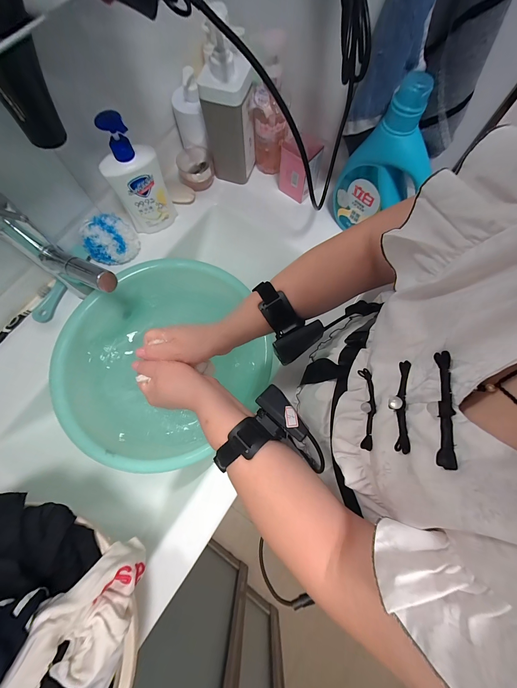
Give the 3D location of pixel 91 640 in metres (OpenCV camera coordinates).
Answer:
(-0.166, 0.296, 0.264)

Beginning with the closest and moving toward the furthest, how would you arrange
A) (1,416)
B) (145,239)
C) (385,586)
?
(385,586) < (1,416) < (145,239)

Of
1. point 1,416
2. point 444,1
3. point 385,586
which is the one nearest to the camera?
point 385,586

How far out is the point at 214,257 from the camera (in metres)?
0.631

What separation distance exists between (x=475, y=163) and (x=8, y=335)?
2.175ft

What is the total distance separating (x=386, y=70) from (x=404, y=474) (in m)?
0.461

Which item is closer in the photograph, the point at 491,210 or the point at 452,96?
the point at 491,210

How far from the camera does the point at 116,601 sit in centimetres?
27.7

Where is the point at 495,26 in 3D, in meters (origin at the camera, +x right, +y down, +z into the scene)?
(0.244, -0.327, 0.273)

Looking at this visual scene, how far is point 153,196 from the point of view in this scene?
1.528 feet

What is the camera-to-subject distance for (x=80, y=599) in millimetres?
259

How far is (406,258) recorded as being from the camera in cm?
23.1

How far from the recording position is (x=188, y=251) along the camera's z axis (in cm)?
62.3

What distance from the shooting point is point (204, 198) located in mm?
559

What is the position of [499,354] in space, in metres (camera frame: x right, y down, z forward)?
(0.146, 0.006, 0.161)

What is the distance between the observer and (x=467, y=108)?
1.108 ft

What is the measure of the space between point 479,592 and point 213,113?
2.069 feet

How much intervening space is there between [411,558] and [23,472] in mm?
552

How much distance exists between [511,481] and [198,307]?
1.748ft

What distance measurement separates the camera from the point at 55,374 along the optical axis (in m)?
0.425

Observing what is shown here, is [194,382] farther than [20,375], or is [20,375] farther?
[20,375]
